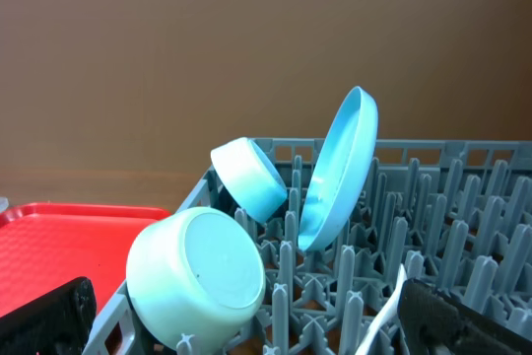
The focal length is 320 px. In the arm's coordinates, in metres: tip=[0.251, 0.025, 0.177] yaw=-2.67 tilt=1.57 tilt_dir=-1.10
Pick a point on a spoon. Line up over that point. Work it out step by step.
Spoon: at (388, 306)
Going straight down, the gripper lands: below the image
Gap right in the image ~ 0.102 m
Gap up in the image ~ 0.110 m
Image right, in the arm's axes = (cos(yaw), sin(yaw)) = (cos(-2.67), sin(-2.67)) = (-0.891, -0.454)
Image up, in the arm's axes = (-sin(yaw), cos(yaw)) = (0.454, -0.891)
Move = gap right * image right + gap up * image up = 0.102 * (-0.891, -0.454) + 0.110 * (0.454, -0.891) = (-0.041, -0.144) m
Goal = tip + move = (0.251, 0.025) + (-0.041, -0.144) = (0.210, -0.119) m
Distance to move = sqrt((-0.041)**2 + (-0.144)**2) = 0.150 m
Lined up before moving (within 0.02 m)? 0.150 >= 0.02, so no
